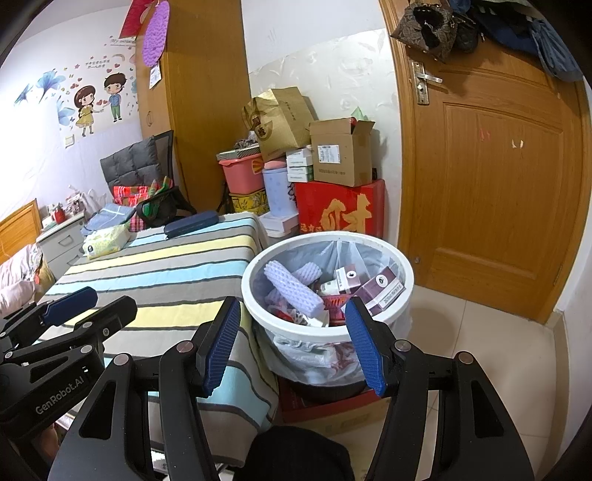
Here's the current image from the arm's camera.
**Question:** Is the spot at <383, 313> at a shallower depth than the spot at <348, 197>? (yes/no)
**Answer:** yes

**Question:** Work out which of the white trash bin seen at <326, 334> and the spot at <461, 198> is closer to the camera.
**Answer:** the white trash bin seen at <326, 334>

**Question:** Checking: how far is the spot at <327, 242> from my camera right now? No need to be exact.
**Answer:** 40 cm

**Question:** which one closer to camera, the spot at <189, 308> or the spot at <371, 234>?
**Answer:** the spot at <189, 308>

**Question:** What's the distance from my viewpoint to the spot at <263, 170>? No need to be exact.
**Answer:** 110 cm

**Question:** How far is the white trash bin seen at <326, 334> to the spot at <383, 313>? No need to be exact.
**Answer:** 6 cm

